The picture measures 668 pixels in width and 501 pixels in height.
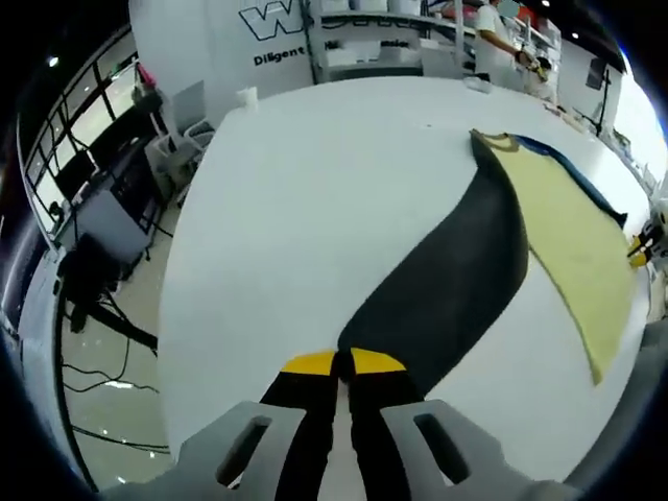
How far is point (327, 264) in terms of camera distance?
21.1 cm

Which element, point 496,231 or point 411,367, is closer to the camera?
point 411,367

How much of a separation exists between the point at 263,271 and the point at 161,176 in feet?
7.302

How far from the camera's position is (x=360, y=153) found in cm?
32.1

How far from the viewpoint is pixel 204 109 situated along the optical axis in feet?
4.185

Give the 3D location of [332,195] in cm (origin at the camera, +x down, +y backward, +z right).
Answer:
(-6.7, -26.8, -0.7)

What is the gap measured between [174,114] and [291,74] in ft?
4.175

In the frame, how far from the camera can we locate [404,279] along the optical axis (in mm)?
161

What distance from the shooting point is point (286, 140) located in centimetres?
38.7

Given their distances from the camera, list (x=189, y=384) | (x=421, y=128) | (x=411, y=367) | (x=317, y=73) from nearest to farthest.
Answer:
(x=411, y=367)
(x=189, y=384)
(x=421, y=128)
(x=317, y=73)

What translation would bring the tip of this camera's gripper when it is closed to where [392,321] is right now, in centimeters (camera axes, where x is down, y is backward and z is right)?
(-0.2, -1.7, 3.9)

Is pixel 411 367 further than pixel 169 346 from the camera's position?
No

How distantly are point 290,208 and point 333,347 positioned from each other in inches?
6.74

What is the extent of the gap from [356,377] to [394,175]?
0.848ft

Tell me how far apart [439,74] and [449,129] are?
2.022 m

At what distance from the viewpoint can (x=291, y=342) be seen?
0.170 metres

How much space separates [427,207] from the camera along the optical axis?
0.239 m

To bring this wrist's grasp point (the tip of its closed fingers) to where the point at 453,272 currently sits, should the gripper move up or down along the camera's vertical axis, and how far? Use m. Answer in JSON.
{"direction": "up", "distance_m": 0.033}

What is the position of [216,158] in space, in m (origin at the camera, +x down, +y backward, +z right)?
(-0.202, -0.403, -0.266)

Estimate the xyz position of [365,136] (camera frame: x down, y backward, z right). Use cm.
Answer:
(-20.3, -35.7, 4.9)

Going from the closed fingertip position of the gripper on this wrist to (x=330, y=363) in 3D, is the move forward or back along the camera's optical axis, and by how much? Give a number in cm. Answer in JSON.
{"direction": "back", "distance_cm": 2.8}

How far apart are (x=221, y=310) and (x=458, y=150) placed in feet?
1.348

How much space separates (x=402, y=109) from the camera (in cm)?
44.2

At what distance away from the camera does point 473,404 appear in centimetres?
11.7

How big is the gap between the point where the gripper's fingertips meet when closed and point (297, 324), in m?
0.064

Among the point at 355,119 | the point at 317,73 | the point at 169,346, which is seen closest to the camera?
the point at 169,346

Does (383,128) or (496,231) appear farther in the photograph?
(383,128)
